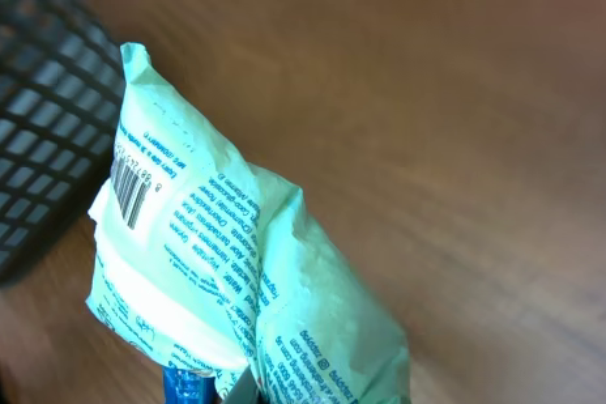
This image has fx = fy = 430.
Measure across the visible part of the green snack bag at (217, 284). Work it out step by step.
Actual size ≈ 5.7 cm
Endpoints: (152, 357), (301, 192)
Apparent size = √((301 - 152)² + (357 - 192)²) = 222 px
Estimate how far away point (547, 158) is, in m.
0.333
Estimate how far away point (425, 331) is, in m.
0.329
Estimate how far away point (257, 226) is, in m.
0.092
